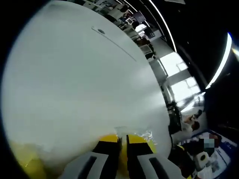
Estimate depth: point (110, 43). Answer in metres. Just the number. 0.248
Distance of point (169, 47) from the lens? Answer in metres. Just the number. 4.067
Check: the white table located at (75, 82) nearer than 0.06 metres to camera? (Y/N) N
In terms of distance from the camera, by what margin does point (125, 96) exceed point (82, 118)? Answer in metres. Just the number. 0.097
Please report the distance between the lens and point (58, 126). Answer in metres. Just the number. 0.063
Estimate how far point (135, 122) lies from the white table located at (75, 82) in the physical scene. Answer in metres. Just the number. 0.154
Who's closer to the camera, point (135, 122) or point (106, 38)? point (135, 122)
